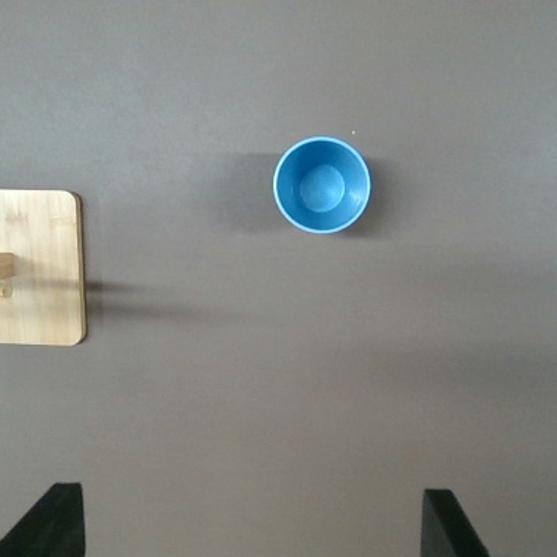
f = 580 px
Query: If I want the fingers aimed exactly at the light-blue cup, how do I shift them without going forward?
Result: Move the gripper 42 mm to the right and 149 mm up.
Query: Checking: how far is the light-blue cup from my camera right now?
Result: 569 mm, roughly.
